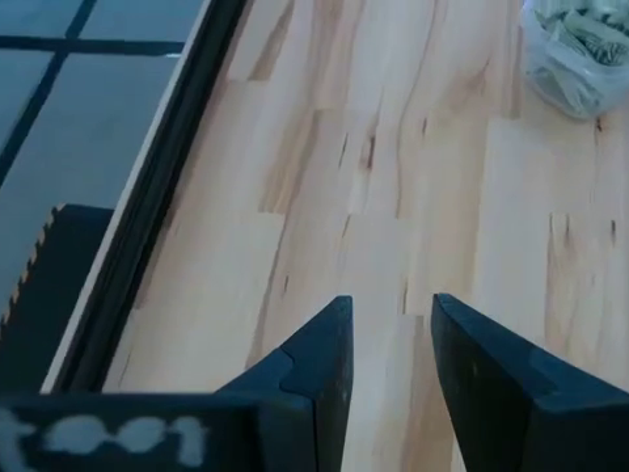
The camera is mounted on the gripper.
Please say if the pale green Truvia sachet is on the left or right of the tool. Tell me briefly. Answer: I'm going with right.
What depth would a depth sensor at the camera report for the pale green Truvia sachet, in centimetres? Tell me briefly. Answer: Close to 24cm.
